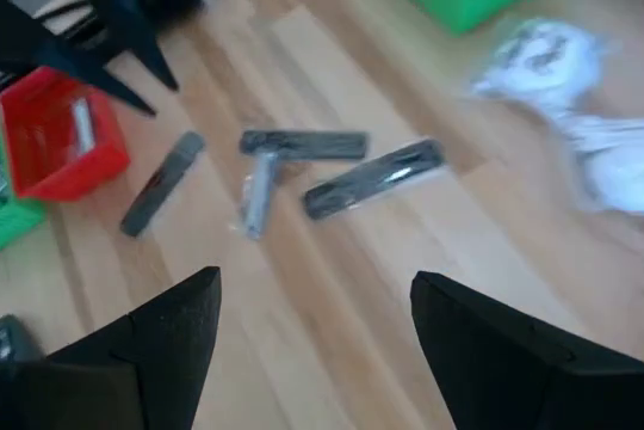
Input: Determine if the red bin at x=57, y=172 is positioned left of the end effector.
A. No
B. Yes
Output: B
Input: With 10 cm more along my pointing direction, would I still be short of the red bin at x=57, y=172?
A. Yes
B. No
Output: A
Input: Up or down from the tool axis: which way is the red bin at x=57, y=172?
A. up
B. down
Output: B
